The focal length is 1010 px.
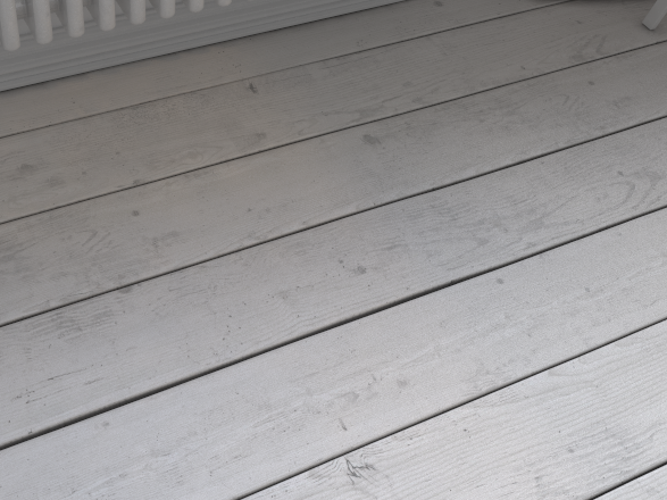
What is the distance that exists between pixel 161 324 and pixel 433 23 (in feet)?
2.78

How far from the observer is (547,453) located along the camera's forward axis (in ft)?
4.06

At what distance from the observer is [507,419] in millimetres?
1266

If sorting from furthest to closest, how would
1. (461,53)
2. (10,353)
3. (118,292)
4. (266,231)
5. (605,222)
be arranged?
(461,53) > (605,222) > (266,231) > (118,292) > (10,353)

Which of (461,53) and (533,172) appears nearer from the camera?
(533,172)

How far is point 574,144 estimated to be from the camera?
1652 mm

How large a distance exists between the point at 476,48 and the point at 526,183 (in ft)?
1.14

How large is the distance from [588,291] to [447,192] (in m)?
0.26

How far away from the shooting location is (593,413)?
1289 mm

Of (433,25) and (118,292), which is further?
(433,25)

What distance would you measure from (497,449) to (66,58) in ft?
2.99

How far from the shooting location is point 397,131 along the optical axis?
1.62 meters

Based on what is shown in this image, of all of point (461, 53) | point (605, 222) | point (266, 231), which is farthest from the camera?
point (461, 53)

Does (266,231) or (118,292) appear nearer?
(118,292)

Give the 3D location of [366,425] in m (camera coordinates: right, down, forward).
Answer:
(0.04, 0.21, 1.24)

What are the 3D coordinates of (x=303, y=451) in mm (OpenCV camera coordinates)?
(-35, 238, 1201)

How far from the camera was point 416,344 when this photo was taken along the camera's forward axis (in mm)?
1329

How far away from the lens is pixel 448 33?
1822mm

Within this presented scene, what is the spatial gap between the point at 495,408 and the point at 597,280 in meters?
0.29

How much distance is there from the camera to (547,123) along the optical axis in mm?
1678

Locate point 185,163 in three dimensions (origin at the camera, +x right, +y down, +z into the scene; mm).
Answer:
(-223, -131, 1511)

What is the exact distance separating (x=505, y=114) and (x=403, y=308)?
478 mm

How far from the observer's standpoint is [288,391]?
1.26m
